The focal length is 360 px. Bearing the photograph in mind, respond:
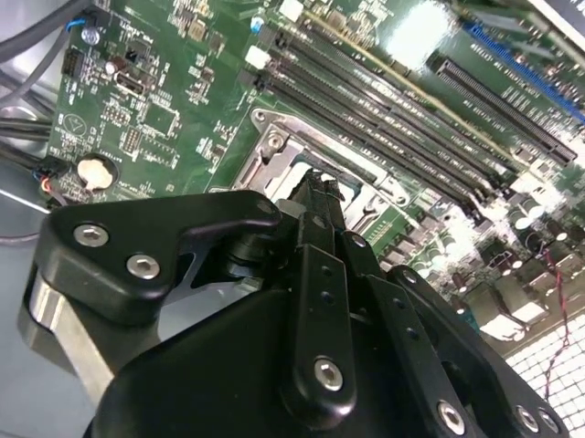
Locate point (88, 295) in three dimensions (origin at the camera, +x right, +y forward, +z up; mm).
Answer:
(-38, 67, -15)

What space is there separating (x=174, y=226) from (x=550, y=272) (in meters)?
0.231

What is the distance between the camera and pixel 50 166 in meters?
0.201

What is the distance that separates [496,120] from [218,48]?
14.1 centimetres

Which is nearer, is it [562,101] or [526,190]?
[562,101]

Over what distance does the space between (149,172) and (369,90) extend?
5.14 inches

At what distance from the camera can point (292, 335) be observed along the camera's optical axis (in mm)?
70

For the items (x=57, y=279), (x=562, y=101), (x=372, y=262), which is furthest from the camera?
(x=562, y=101)

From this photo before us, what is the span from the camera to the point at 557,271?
0.712 ft

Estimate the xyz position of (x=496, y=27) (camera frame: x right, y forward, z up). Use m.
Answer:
(0.073, 0.127, 0.067)

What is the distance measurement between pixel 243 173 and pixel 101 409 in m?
0.160

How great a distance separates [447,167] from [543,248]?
0.077 metres

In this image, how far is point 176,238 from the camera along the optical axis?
82 mm

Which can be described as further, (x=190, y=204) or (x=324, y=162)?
(x=324, y=162)

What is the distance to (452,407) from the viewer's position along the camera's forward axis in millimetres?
67

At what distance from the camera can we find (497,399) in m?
0.081

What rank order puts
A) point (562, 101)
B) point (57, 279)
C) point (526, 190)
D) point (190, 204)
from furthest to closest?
point (526, 190) > point (562, 101) > point (190, 204) > point (57, 279)

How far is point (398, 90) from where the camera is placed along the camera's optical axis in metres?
0.175

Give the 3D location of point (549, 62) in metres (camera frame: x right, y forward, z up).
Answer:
(0.088, 0.122, 0.053)

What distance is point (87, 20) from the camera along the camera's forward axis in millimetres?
159

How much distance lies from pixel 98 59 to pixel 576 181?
261mm

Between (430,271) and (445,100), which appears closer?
(445,100)

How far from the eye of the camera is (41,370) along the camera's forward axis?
0.163m
